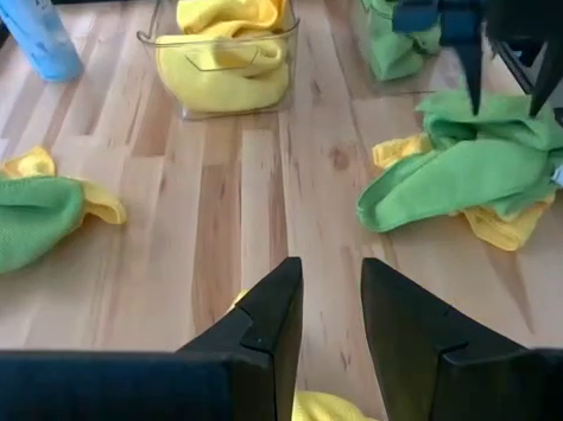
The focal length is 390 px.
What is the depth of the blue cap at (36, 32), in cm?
47.8
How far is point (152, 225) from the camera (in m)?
0.381
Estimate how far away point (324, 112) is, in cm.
47.5
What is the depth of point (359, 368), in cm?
29.9
